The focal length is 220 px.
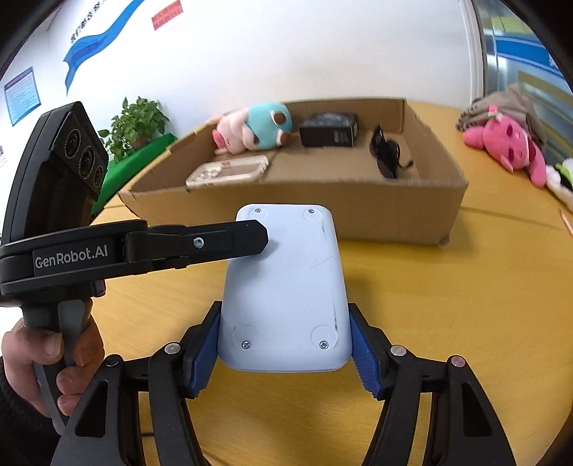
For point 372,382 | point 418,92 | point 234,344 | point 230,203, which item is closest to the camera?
point 372,382

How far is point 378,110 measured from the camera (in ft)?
1.19

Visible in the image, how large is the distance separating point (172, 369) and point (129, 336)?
0.650 ft

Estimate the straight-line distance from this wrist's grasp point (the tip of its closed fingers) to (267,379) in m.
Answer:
0.07

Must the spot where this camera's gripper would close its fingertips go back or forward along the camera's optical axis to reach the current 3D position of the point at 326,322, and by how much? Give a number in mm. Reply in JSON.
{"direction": "back", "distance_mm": 32}

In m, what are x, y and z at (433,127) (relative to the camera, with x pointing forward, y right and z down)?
(0.417, 0.400, -0.320)

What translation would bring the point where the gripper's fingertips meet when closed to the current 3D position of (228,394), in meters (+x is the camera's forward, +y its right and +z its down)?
(0.010, -0.044, 0.078)

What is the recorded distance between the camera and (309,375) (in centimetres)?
14.0

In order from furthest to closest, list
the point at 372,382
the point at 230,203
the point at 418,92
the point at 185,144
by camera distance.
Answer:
the point at 418,92 → the point at 185,144 → the point at 230,203 → the point at 372,382

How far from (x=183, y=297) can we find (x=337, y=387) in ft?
0.57

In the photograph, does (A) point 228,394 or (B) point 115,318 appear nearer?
(A) point 228,394

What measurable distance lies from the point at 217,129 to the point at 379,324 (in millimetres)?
452

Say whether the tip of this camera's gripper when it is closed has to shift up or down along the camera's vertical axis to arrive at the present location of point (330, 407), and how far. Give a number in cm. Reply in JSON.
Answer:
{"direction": "down", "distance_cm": 7.4}

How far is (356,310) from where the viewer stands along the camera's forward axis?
10.1 cm

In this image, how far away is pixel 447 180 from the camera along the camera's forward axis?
15.9 cm

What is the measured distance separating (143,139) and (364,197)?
133.7 cm

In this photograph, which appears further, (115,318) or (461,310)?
(115,318)

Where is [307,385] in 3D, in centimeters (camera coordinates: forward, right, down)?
(13.6, 1.7, 9.9)

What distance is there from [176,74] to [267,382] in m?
1.36

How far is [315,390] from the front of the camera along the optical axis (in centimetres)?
13.2

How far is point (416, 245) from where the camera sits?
19.6 centimetres

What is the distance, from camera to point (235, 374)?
0.15 m

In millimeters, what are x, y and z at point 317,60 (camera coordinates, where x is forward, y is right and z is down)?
(664, 141, -780)

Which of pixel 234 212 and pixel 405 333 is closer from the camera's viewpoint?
pixel 405 333

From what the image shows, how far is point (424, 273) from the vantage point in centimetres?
17.3

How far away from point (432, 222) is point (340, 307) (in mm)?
136

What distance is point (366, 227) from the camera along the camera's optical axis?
0.20 metres
